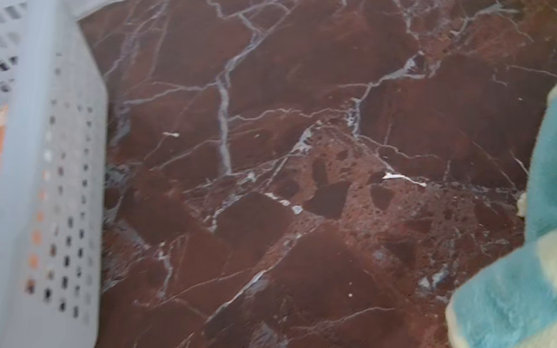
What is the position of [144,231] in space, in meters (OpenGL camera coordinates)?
(-0.084, -0.036, -0.277)

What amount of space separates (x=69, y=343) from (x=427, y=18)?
0.300m

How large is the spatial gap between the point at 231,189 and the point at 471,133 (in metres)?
0.161

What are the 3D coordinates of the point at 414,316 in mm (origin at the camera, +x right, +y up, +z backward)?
(75, -73, -205)

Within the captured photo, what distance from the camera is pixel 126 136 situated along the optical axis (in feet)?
1.047

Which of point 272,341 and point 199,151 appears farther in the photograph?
point 199,151

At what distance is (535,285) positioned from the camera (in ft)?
0.388

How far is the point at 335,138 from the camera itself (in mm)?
272

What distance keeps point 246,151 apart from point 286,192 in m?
0.043

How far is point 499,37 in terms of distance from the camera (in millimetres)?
275

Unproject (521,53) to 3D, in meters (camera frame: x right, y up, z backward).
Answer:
(0.170, 0.079, -0.264)

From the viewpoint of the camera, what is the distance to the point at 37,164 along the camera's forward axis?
7.05 inches

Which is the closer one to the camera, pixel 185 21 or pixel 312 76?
pixel 312 76

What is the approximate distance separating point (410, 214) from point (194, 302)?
0.138m

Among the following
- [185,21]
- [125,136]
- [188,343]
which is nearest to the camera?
[188,343]

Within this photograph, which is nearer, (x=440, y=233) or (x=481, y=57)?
(x=440, y=233)

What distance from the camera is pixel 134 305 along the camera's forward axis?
253mm

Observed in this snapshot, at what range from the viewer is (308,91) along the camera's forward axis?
11.68 inches

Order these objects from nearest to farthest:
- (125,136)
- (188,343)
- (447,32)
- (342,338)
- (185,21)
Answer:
(342,338), (188,343), (447,32), (125,136), (185,21)

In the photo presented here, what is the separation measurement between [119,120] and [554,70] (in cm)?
31.3

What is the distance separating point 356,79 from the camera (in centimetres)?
29.0

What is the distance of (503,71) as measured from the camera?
0.262 metres

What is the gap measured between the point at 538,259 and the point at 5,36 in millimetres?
346
